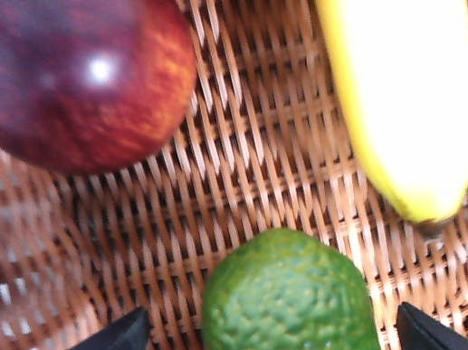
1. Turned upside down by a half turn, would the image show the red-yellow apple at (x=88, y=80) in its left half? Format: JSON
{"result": "no"}
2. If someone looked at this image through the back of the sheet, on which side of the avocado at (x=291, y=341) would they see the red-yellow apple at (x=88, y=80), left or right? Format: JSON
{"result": "right"}
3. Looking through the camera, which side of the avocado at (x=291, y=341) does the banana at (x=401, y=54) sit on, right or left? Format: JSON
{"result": "right"}
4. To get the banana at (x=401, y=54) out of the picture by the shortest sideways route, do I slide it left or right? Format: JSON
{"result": "right"}
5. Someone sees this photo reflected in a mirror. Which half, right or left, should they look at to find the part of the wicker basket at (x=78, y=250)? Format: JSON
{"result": "right"}
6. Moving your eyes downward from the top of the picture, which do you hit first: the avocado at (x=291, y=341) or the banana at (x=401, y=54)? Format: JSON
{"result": "the banana"}
